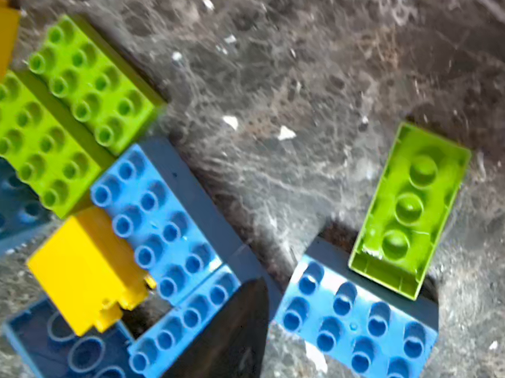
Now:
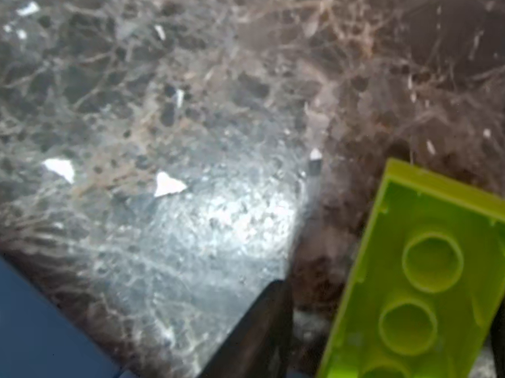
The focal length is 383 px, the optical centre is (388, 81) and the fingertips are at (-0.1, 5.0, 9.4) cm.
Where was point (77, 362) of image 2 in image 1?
[224, 232]
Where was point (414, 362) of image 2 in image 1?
[410, 232]
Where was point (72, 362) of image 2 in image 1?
[222, 231]
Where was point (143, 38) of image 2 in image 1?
[284, 55]
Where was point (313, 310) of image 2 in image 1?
[357, 211]
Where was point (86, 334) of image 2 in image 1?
[227, 221]
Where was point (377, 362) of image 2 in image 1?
[391, 231]
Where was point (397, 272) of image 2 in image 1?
[404, 178]
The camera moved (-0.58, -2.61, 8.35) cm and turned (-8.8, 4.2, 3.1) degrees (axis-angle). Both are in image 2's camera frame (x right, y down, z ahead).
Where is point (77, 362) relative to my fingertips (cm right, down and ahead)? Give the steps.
In image 1: (224, 232)
Lens distortion: small
With the camera's turn undone = (224, 232) rotated by (8.8, -4.2, -3.1) degrees = (206, 180)
Disparity in y = 180 - 362 = -182 px
Pixels from centre = 180 - 81 = 99 px
Depth = (focal length · move down - pixels from centre · move ahead) / disparity = (383 · (-2.61) - 99 · 8.35) / (-182) = (-999.63 - 826.65) / (-182) = -1826.28 / (-182) = 10.0 cm
Right of the camera ≈ -8.2 cm
Down from the camera ≈ 6.9 cm
Offset = (right, down, depth) - fingertips = (-8.2, 6.9, 10.0) - (-0.1, 5.0, 9.4) = (-8.1, 1.9, 0.6) cm
Between the fingers? no
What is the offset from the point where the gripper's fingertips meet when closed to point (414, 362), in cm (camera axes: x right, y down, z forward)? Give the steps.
In image 1: (410, 232)
Lens distortion: small
With the camera's turn undone = (410, 232) rotated by (8.8, -4.2, -3.1) degrees = (388, 167)
Disparity in y = 167 - 362 = -195 px
Pixels from centre = 167 - 81 = 86 px
Depth = (focal length · move down - pixels from centre · move ahead) / disparity = (383 · (-2.61) - 86 · 8.35) / (-195) = (-999.63 - 718.1) / (-195) = -1717.73 / (-195) = 8.8 cm
Right of the camera ≈ 0.6 cm
Down from the camera ≈ 6.1 cm
Offset = (right, down, depth) - fingertips = (0.6, 6.1, 8.8) - (-0.1, 5.0, 9.4) = (0.7, 1.1, -0.6) cm
Between the fingers? yes
